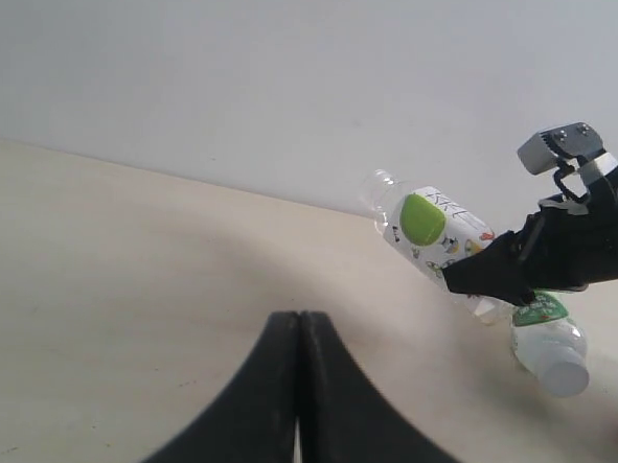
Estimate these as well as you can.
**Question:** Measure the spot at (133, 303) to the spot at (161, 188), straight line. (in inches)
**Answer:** roughly 9.6 inches

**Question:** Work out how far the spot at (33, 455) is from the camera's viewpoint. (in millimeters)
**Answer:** I'd say 312 millimeters.

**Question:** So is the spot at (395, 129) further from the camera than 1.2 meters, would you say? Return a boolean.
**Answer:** False

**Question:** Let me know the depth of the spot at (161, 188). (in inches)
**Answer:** It's roughly 26.1 inches from the lens.

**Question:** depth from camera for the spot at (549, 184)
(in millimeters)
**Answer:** Roughly 746 millimeters.

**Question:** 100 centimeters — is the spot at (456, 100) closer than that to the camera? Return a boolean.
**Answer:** True

